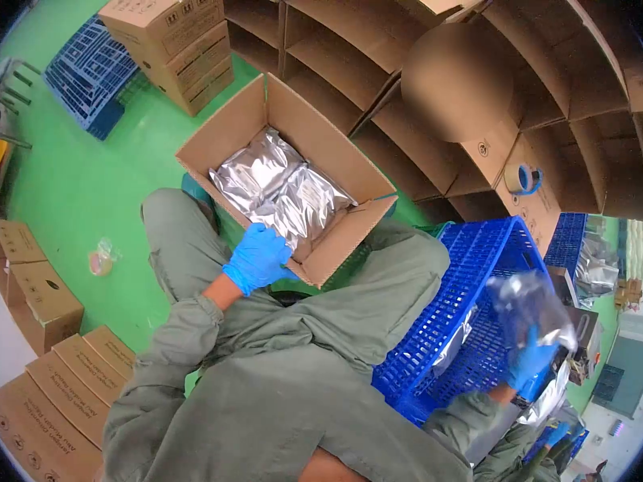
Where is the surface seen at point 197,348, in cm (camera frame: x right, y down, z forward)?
(-19.7, 17.0, 33.0)

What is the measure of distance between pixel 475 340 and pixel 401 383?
17.95 inches

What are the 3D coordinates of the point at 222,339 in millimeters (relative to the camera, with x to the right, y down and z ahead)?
(-189, 187, 415)

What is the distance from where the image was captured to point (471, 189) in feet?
2.082

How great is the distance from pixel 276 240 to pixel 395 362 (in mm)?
418

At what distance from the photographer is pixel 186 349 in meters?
0.314

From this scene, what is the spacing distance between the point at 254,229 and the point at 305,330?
8.61 inches

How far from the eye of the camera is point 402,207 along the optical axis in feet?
3.307

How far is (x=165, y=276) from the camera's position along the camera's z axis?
14.92 inches

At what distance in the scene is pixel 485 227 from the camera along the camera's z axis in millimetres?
584

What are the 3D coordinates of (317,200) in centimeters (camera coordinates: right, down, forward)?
(-1.0, -11.4, 68.5)

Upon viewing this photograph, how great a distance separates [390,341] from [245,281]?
32.3 centimetres

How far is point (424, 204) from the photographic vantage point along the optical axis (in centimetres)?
103.3

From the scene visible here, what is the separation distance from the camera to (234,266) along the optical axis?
406 mm

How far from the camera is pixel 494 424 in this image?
284 mm

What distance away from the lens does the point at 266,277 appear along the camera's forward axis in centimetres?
41.9
